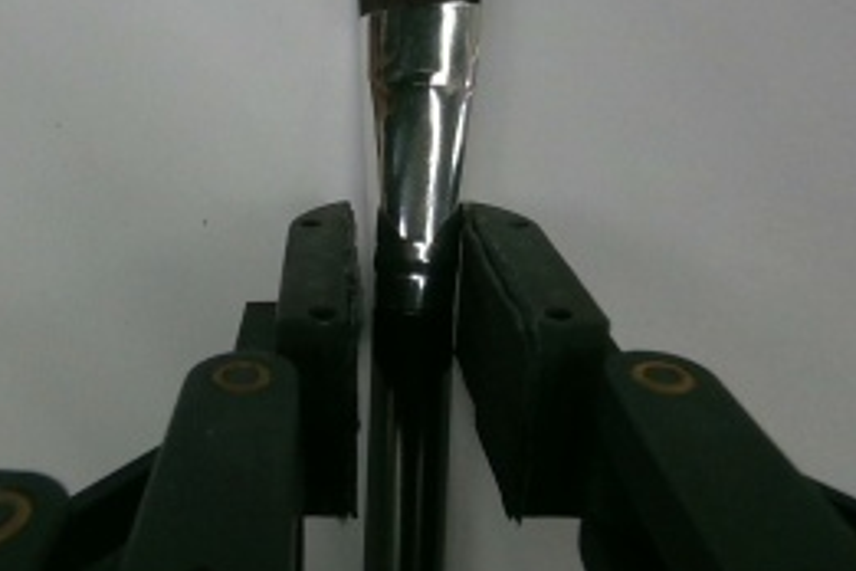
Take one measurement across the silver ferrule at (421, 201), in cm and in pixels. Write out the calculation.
Actual size: about 3.7 cm
Edge pixels: (421, 8), (421, 310)
Size in the image = 310 - 8 = 302 px
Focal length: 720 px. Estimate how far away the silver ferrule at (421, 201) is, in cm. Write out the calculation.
Depth = focal length * actual size / size in the image = 720 * 3.7 / 302 = 8.8 cm
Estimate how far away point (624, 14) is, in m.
0.11
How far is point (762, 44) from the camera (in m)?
0.11
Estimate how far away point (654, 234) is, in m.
0.11
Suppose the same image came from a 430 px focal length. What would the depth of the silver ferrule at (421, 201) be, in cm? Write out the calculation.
Depth = focal length * actual size / size in the image = 430 * 3.7 / 302 = 5.3 cm
